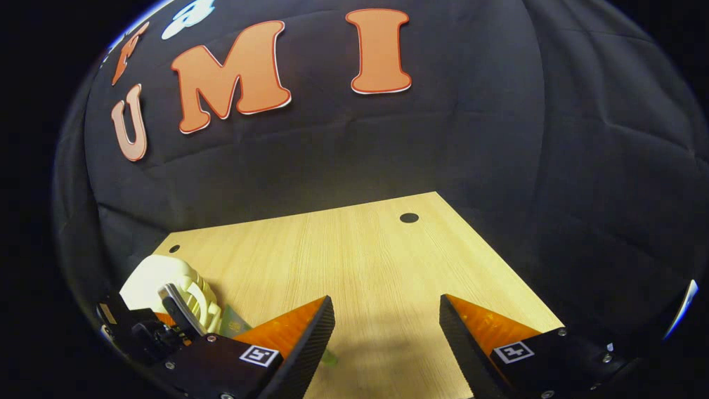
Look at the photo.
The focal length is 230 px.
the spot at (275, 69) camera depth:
46 cm.
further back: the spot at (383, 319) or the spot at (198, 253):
The spot at (198, 253).
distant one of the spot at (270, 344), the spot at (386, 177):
The spot at (386, 177).
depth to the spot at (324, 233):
62 cm.
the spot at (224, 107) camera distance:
50 cm.
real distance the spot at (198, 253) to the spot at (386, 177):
69 cm.
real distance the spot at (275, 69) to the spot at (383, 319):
67 cm.
